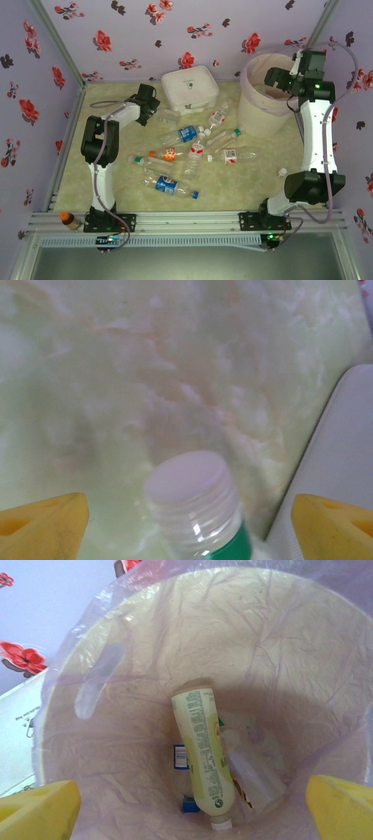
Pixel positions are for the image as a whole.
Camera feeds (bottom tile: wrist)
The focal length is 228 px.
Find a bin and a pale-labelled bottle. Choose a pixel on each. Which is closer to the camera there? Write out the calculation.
Bin: pixel (146, 647), depth: about 27.0 cm
Pale-labelled bottle: pixel (204, 753), depth: about 32.4 cm
Comparison: 27.0 < 32.4
Answer: bin
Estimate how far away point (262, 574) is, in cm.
19.4
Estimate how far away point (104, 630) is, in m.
0.224
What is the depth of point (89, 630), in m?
0.215
